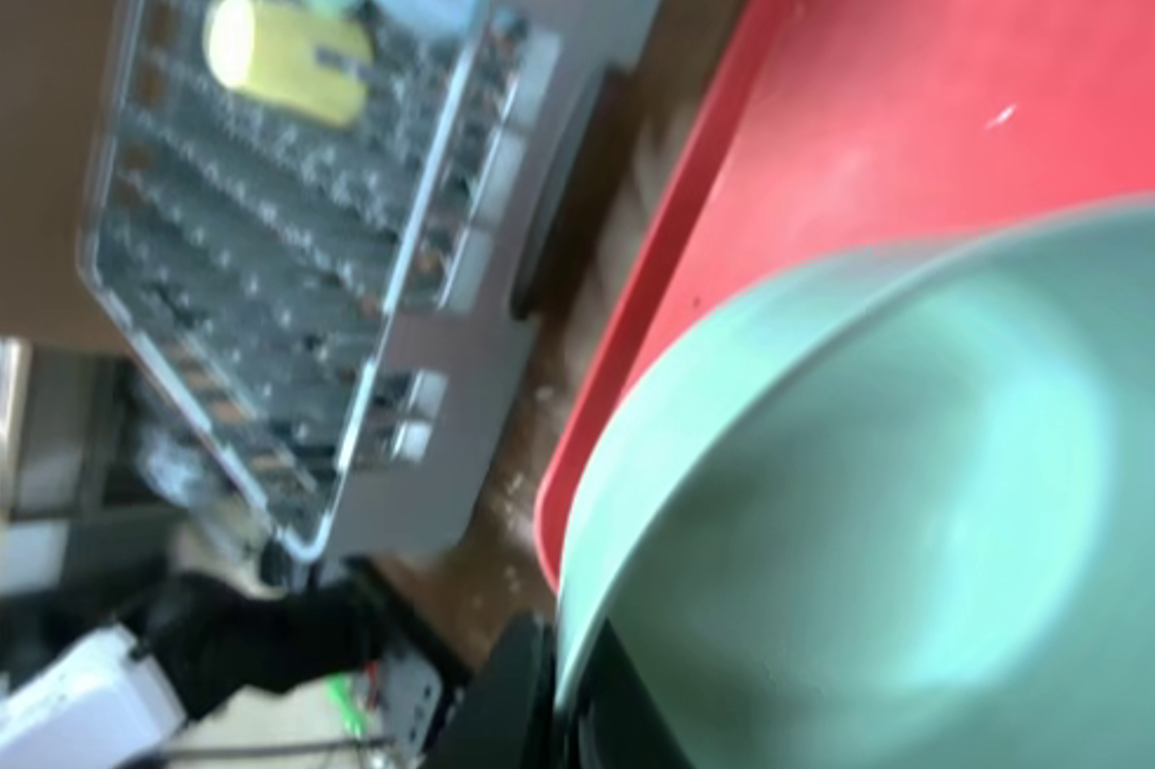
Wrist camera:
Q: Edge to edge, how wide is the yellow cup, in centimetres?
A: 6.4 cm
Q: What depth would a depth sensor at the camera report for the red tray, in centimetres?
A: 29.7 cm
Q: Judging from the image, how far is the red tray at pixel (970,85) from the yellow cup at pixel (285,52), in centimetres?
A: 39.5 cm
